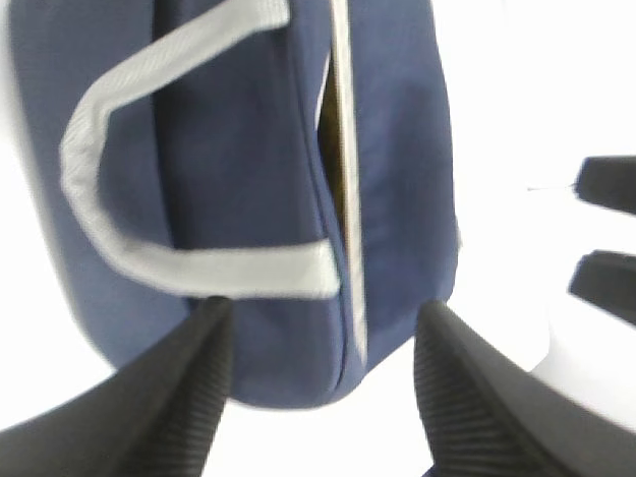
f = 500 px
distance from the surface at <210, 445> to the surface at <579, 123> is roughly 791 mm
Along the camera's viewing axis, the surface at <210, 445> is 104 mm out.
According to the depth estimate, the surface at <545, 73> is 754 mm from the camera.
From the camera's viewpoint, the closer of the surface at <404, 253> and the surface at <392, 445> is the surface at <404, 253>.
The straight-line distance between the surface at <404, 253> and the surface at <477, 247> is 420 mm.
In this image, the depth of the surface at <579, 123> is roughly 745 mm.
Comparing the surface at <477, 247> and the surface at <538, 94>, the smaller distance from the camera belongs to the surface at <477, 247>.
